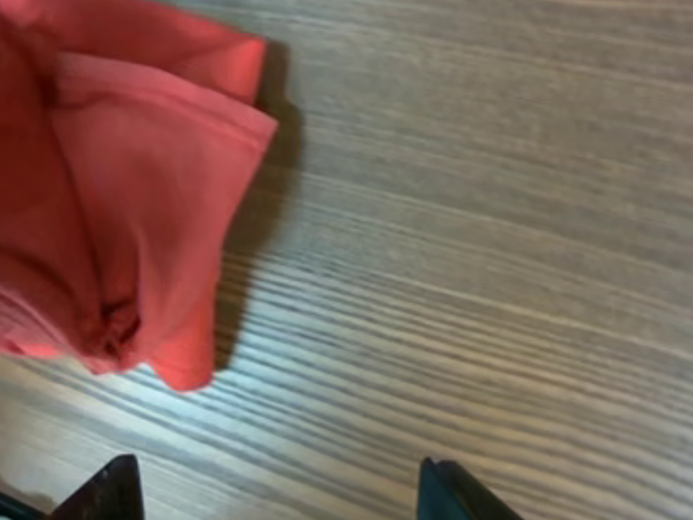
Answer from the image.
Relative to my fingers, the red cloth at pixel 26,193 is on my left.
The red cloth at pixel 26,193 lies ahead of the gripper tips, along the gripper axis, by 189 millimetres.
